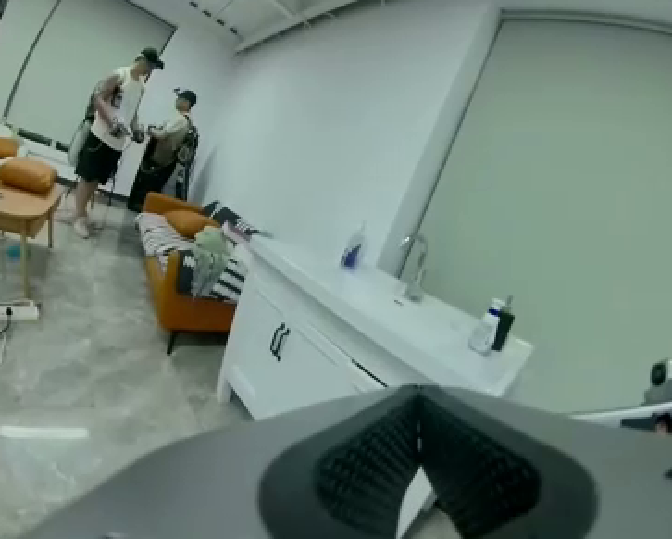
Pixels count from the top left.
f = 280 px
| point <659, 349> depth (from camera) | 56.9 centimetres |
| point <489, 258> depth (from camera) | 111.1 centimetres |
| point <404, 4> depth (from camera) | 152.4 centimetres |
